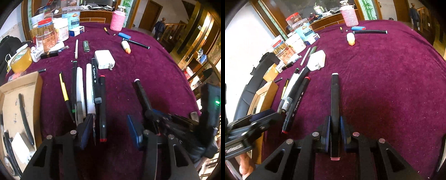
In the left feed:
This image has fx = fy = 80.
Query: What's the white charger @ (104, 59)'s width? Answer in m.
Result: 0.049 meters
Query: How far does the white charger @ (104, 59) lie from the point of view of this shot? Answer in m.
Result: 0.217 meters
